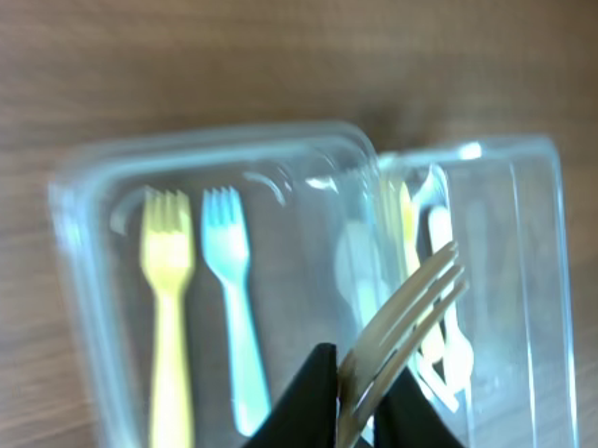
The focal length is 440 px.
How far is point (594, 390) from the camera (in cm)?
47.6
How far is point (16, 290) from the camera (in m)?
0.224
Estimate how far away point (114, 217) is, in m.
0.244
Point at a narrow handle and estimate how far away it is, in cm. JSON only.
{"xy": [170, 398], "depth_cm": 25.5}
